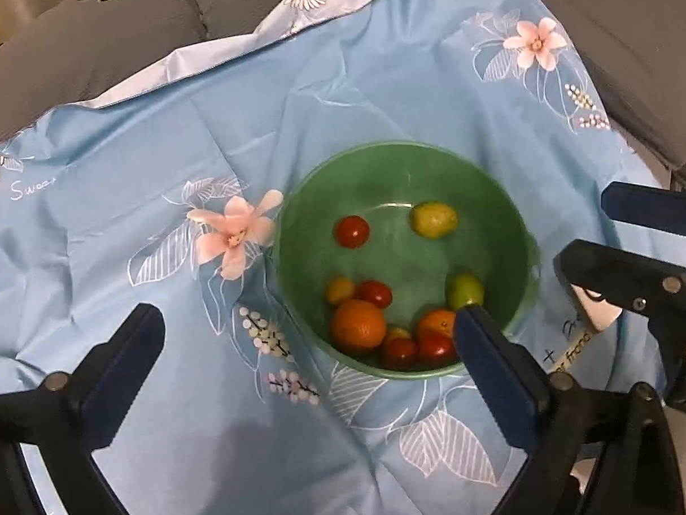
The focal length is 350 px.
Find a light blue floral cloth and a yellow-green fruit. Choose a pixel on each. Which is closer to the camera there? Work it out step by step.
Light blue floral cloth: pixel (114, 178), depth ≈ 42.1 cm
Yellow-green fruit: pixel (433, 219), depth ≈ 31.7 cm
Compare the depths: 31.7 < 42.1
Answer: yellow-green fruit
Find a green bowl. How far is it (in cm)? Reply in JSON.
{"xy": [402, 149], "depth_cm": 30.8}
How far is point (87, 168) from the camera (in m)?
0.441
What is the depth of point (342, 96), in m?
0.462
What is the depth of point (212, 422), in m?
0.255
